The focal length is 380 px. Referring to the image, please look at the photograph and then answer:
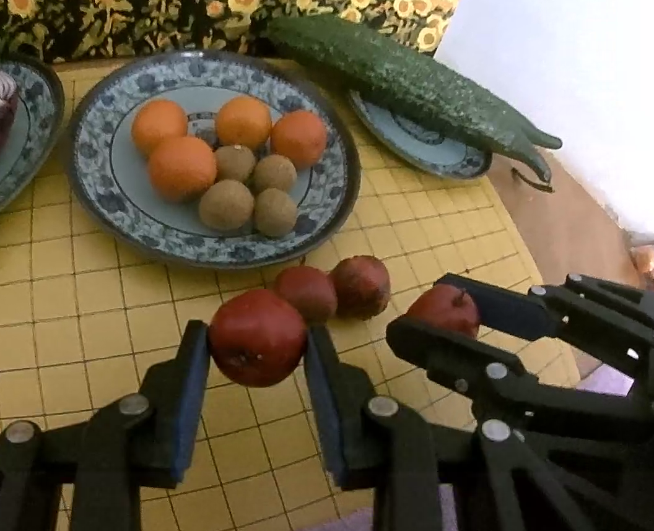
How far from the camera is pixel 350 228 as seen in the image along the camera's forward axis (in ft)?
0.757

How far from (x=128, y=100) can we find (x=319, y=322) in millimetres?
182

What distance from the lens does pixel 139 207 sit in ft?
0.580

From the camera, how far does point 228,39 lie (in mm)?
263

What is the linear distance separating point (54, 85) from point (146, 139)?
9.0 centimetres

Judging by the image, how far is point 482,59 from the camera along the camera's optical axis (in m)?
0.371

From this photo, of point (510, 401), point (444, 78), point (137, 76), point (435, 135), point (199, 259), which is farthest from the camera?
point (435, 135)

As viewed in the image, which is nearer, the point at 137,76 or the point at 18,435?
the point at 18,435

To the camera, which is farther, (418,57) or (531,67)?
(531,67)

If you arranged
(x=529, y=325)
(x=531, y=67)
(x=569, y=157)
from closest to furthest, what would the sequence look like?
(x=529, y=325), (x=531, y=67), (x=569, y=157)

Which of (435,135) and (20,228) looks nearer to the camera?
(20,228)

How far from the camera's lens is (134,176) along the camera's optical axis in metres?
0.184

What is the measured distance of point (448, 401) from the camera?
0.669 ft

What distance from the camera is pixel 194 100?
0.741 ft

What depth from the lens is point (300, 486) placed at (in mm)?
155

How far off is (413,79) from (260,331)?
0.758 ft

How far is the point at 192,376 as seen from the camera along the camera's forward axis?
0.294 feet

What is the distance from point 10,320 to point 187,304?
91 millimetres

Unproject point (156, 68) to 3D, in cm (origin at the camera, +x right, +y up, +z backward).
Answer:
(-11.3, 13.7, -21.6)

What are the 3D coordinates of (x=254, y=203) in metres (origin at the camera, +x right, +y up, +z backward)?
(-0.036, 0.031, -0.186)

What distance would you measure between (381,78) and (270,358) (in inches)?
8.82

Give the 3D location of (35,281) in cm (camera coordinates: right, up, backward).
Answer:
(-14.0, -1.1, -14.5)

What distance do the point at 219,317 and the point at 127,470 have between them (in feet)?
0.193
